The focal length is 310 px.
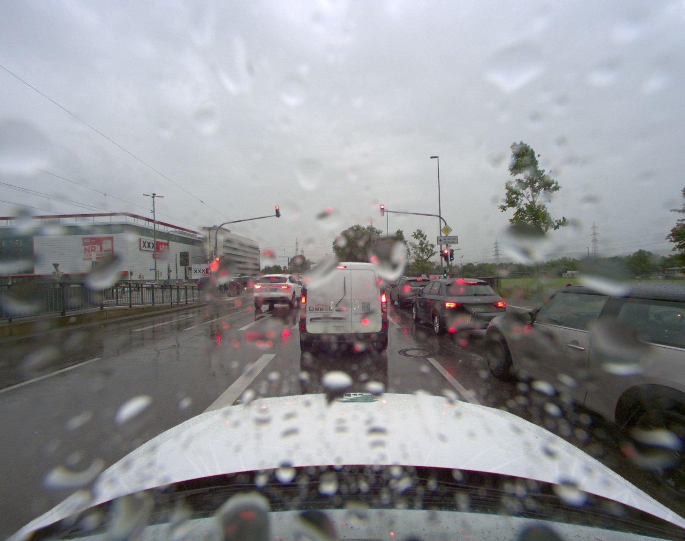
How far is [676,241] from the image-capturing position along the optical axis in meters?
31.4

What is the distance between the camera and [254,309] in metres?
14.5

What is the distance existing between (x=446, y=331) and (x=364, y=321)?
2.60 meters

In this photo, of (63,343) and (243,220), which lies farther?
(243,220)

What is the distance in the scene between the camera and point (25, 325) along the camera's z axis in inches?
322

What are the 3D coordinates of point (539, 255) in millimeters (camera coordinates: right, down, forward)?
(10339, -781, 16280)

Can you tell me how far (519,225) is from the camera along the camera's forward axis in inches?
664

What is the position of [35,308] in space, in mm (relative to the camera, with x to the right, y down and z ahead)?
(-8296, 1008, 8628)

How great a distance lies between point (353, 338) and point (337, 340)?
30 cm

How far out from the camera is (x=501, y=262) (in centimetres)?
2182

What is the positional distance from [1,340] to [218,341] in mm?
15988

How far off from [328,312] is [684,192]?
4193 cm

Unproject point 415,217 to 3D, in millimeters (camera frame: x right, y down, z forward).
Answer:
(5533, -3903, 23409)

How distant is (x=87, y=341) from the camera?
397 inches

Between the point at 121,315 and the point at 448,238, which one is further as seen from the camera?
the point at 448,238

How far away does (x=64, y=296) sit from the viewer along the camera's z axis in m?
9.45

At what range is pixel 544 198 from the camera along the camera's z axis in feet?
56.8

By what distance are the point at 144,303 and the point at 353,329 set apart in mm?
11280

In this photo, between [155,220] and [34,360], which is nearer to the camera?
[34,360]

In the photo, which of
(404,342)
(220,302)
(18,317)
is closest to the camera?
(404,342)

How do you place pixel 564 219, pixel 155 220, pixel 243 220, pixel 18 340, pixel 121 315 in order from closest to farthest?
pixel 18 340, pixel 121 315, pixel 564 219, pixel 243 220, pixel 155 220

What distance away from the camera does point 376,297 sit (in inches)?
234

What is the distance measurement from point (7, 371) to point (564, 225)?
68.0ft
